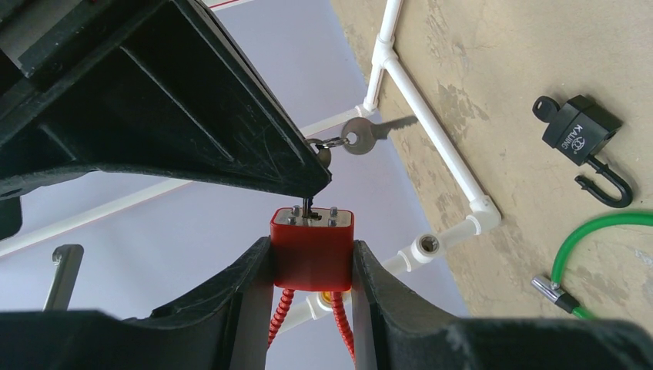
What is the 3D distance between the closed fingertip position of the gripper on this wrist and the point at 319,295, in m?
0.300

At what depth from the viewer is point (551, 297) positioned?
447mm

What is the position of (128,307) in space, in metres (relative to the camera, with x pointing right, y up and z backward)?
(-0.421, -0.248, -0.677)

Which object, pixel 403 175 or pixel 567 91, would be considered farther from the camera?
pixel 403 175

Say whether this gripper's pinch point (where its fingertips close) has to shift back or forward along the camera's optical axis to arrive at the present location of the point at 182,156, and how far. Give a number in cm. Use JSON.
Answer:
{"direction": "back", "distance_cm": 3.0}

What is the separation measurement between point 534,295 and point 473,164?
0.224 m

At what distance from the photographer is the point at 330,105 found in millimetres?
826

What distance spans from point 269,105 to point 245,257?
5.2 cm

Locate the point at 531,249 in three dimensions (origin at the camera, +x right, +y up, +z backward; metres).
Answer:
(0.292, -0.090, -0.479)

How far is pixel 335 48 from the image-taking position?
857 millimetres

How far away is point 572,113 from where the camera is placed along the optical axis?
31.6 centimetres

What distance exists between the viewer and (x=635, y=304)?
1.174 ft

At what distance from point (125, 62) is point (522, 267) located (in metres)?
0.572

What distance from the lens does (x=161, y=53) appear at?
10.4 cm

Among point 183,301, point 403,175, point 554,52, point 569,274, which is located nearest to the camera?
point 183,301

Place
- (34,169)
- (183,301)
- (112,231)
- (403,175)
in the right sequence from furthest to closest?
(403,175) > (112,231) > (34,169) > (183,301)

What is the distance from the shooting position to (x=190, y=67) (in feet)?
0.350

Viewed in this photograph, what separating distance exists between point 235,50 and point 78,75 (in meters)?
0.047

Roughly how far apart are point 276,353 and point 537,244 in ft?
1.820

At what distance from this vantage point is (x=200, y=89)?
0.360ft

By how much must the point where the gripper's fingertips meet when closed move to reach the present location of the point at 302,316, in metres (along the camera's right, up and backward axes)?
(-0.031, -0.147, -0.291)

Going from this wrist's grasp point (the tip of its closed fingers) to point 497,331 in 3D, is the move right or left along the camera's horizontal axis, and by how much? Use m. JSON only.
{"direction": "right", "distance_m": 0.024}

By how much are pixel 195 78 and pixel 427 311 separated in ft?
0.321

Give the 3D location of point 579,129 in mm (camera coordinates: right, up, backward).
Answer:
(239, 56, -316)

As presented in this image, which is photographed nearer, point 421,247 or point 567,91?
point 567,91

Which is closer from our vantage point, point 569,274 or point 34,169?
point 34,169

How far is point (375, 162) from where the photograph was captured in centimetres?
82.4
